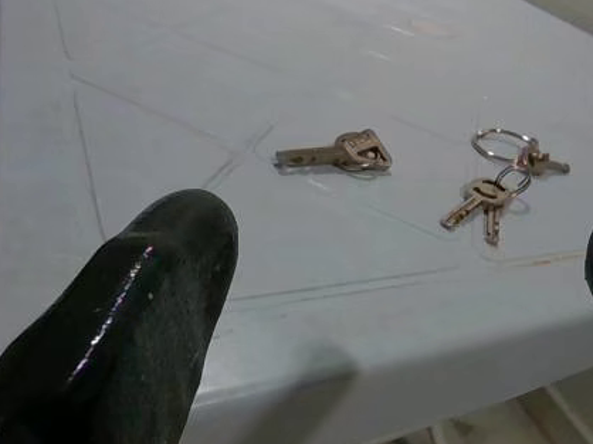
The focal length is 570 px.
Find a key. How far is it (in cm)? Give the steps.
Pixel: (358, 151)
Endpoints: (291, 149), (386, 149)
Apparent size = 386 - 291 = 95 px
True size ≈ 5.0 cm
Depth = focal length * true size / apparent size = 570 * 5.0 / 95 = 30.0 cm
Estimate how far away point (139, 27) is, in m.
0.398
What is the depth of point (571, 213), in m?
0.303
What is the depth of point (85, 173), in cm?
22.6
